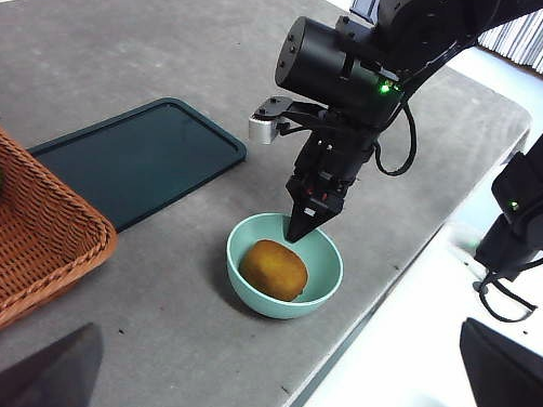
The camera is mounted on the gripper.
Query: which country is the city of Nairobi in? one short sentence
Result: Nairobi is in Kenya.
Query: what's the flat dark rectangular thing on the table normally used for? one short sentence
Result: It looks like a tray, normally used for carrying or serving items.
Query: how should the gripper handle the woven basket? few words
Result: Grip the rim gently, keep it level.
Query: The dark plate at (x=137, y=160) is how far from the basket at (x=5, y=249) (millimeters)? Leave out the unit.
Result: 194
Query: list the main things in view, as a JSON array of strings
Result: ["woven brown basket", "flat dark tray", "light green bowl", "brown rounded object", "black robot arm", "grey table"]
Query: Can you estimate how far the point at (x=92, y=42) is from point (x=306, y=339) (millimeters)? Leave out the unit.
Result: 605
